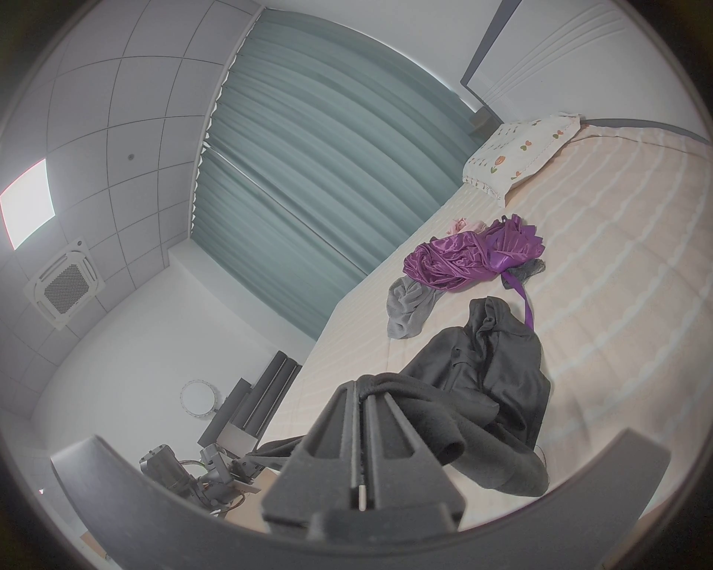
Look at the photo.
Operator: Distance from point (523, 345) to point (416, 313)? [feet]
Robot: 1.0 ft
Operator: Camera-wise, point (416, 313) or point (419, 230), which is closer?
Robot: point (416, 313)
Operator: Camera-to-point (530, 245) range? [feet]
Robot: 1.0 ft
